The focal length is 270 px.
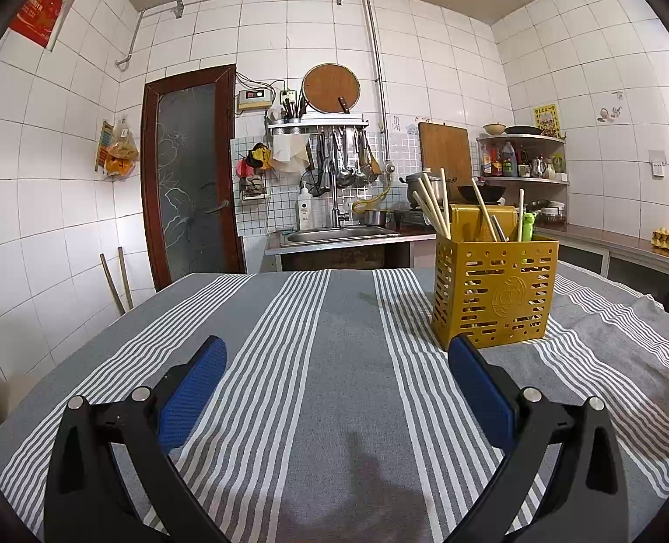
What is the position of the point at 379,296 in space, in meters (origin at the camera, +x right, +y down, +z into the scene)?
(0.078, 0.044, 0.468)

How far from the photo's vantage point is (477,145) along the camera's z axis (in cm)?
172.6

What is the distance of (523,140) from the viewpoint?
1.46 metres

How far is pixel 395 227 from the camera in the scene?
138.9 centimetres

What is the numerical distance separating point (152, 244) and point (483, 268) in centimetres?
179.2

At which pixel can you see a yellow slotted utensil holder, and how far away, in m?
(495, 293), 0.268 m

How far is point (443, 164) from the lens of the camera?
1673 millimetres

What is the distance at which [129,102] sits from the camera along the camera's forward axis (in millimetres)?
1139

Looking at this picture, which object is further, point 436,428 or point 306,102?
point 306,102

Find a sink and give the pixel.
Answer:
(340, 236)

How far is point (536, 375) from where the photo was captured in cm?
21.1

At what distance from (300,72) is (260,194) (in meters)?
0.87

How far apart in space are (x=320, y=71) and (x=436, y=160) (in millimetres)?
988

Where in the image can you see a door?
[191, 181]

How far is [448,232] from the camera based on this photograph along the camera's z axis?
1.011 feet

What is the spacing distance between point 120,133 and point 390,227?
1761mm

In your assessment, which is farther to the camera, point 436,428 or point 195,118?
point 195,118

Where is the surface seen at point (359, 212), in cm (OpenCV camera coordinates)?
(15.0, -35.5, 159.0)

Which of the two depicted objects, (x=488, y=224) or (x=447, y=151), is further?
(x=447, y=151)

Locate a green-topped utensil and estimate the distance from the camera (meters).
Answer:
(528, 225), 0.306 meters

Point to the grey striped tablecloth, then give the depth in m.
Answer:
(327, 356), 0.301 m

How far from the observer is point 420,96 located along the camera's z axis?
1552 mm
